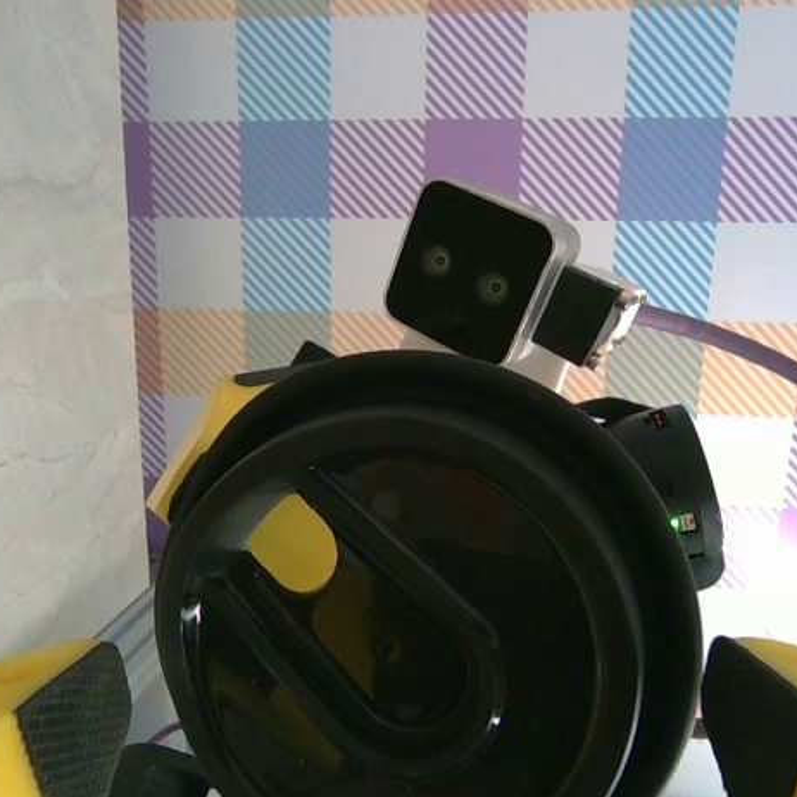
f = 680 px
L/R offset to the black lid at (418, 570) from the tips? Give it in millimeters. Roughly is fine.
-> 1 millimetre to the right
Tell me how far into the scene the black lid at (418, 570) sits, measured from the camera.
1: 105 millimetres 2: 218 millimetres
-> 1
